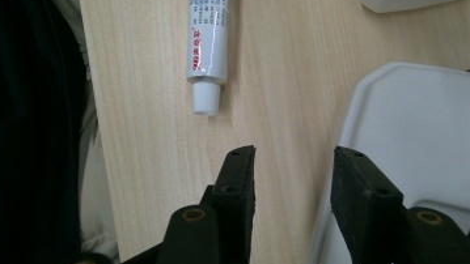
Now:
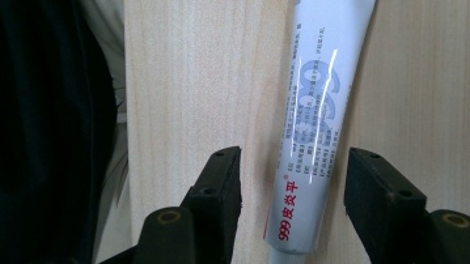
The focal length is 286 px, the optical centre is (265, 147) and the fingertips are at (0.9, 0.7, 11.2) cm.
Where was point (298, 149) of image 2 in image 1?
[198, 9]
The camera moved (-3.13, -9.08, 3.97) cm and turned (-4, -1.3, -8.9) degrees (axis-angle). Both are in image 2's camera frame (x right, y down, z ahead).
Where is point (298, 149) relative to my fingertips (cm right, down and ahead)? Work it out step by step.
In image 1: (198, 9)
Lens distortion: small
With the camera's turn undone = (198, 9) rotated by (4, 1.3, 8.9) degrees = (227, -24)
Shift in y = -24 − 149 = -173 px
Pixels from centre = -24 − 147 = -171 px
Depth = (focal length × move down − pixels from centre × move ahead) ÷ shift = (286 × (-9.08) − (-171) × 3.97) ÷ (-173) = (-2596.88 − (-678.87)) ÷ (-173) = -1918.01 ÷ (-173) = 11.1 cm
Right of the camera = (x − centre x) × depth ÷ focal length = (298 − 265) × 11.1 ÷ 286 = 1.3 cm
Down from the camera = (y − centre y) × depth ÷ focal length = (149 − 147) × 11.1 ÷ 286 = 0.1 cm
Offset = (right, down, depth) − fingertips = (1.3, 0.1, 11.1) − (0.9, 0.7, 11.2) = (0.4, -0.6, -0.1) cm
Would the fingertips close on that exact spot? yes
